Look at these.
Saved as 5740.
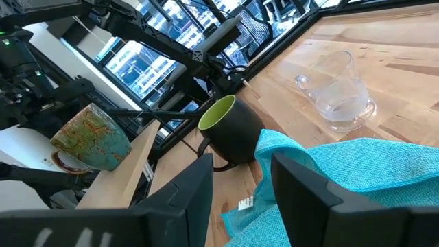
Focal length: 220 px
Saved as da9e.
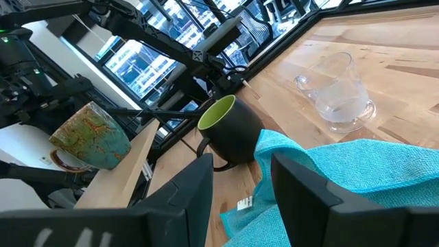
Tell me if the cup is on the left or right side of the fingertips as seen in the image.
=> left
